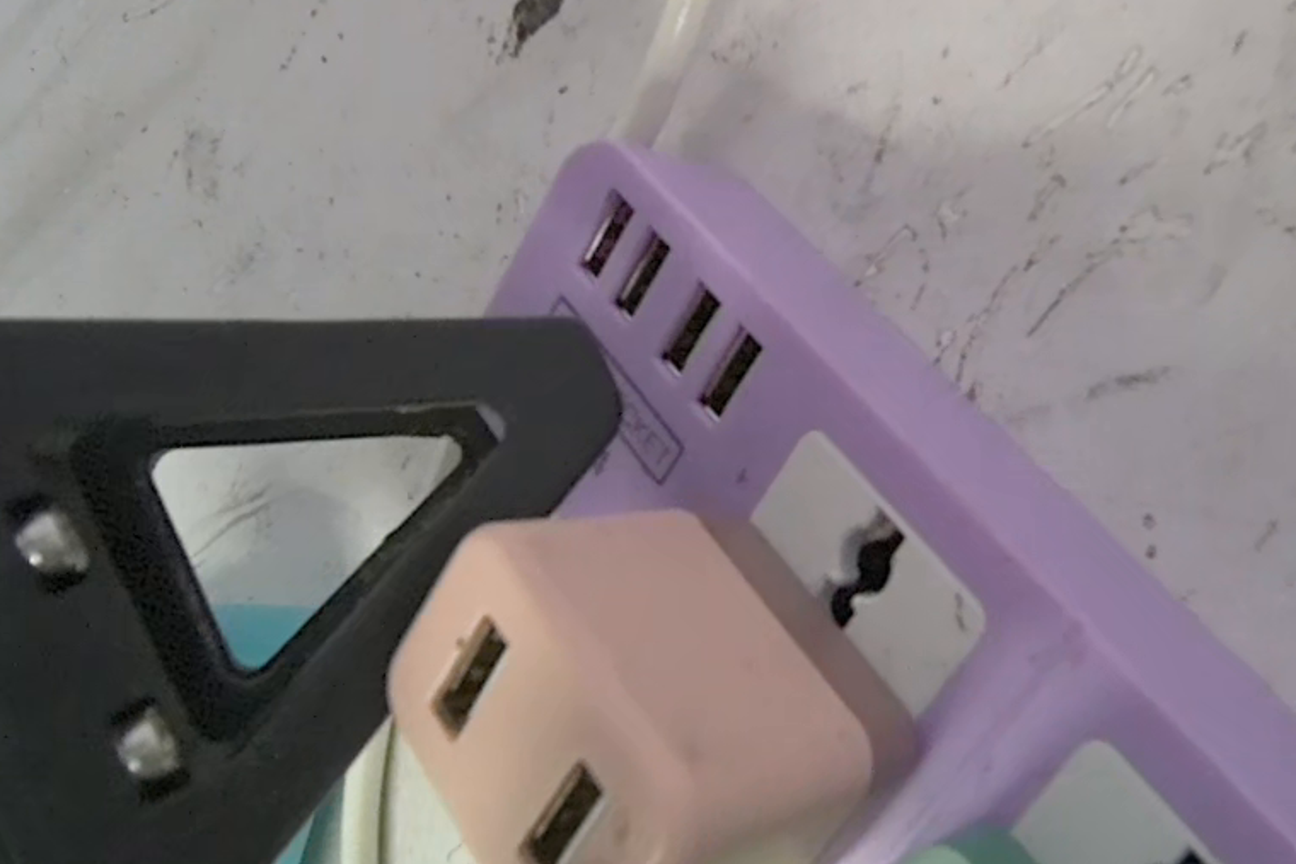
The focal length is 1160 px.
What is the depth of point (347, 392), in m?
0.139
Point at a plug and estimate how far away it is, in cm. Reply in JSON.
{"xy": [652, 726], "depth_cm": 11.5}
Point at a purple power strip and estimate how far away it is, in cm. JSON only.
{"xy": [1095, 655], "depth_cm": 12.8}
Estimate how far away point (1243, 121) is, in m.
0.151
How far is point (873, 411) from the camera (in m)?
0.146
